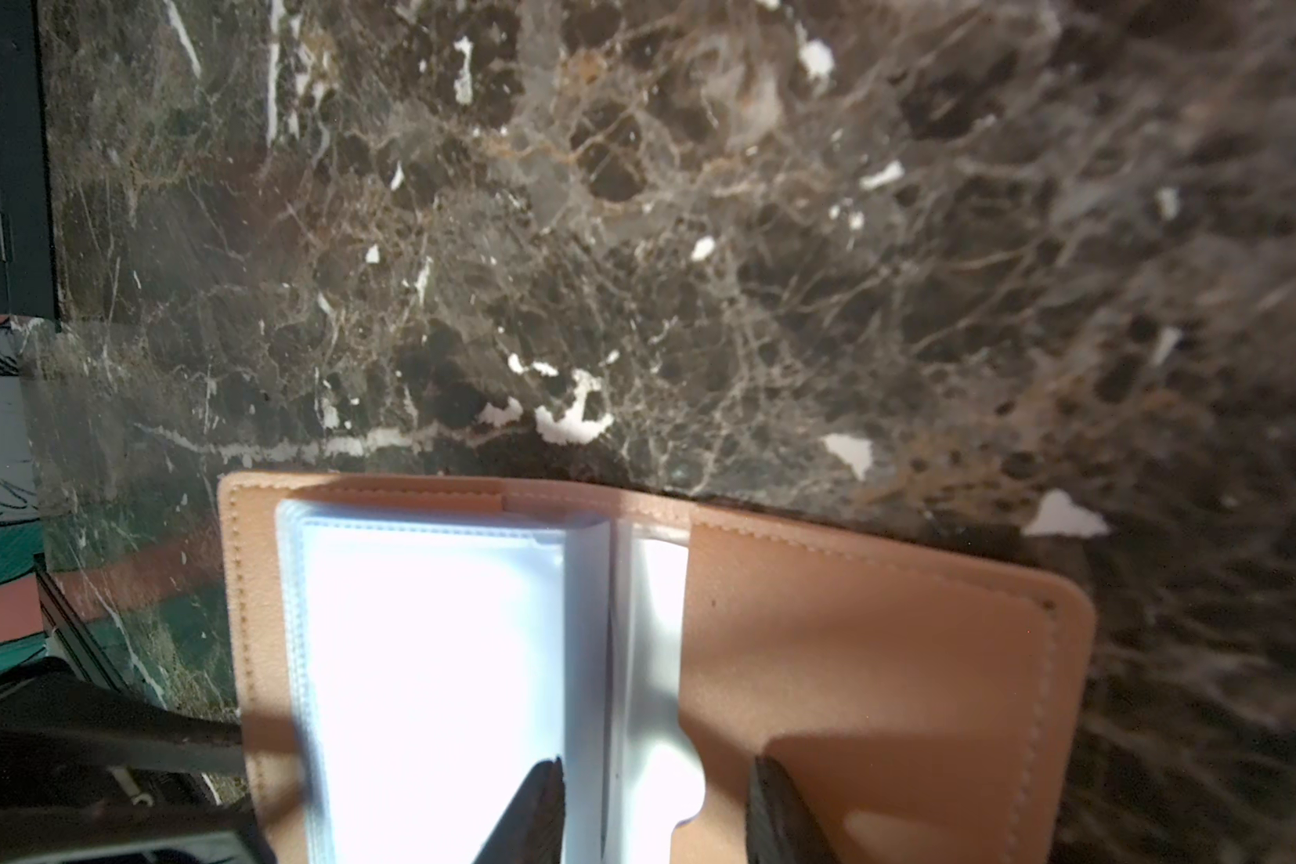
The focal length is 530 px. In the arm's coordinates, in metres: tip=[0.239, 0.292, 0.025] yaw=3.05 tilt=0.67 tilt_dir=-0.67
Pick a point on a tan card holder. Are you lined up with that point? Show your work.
Tan card holder: pixel (888, 663)
Where the gripper would land, going straight down: (681, 753)
Error right in the image ≈ 0.037 m
Error up in the image ≈ 0.026 m
Image right, in the arm's axes = (cos(yaw), sin(yaw)) = (cos(3.05), sin(3.05)) = (-0.996, 0.091)
Image up, in the arm's axes = (-sin(yaw), cos(yaw)) = (-0.091, -0.996)
Move = error right * image right + error up * image up = 0.037 * (-0.996, 0.091) + 0.026 * (-0.091, -0.996) = (-0.039, -0.023) m
Goal = tip + move = (0.239, 0.292) + (-0.039, -0.023) = (0.200, 0.269) m
Distance to move = sqrt((-0.039)^2 + (-0.023)^2) = 0.045 m
Lined up (within 0.02 m)? 0.045 >= 0.02, so no
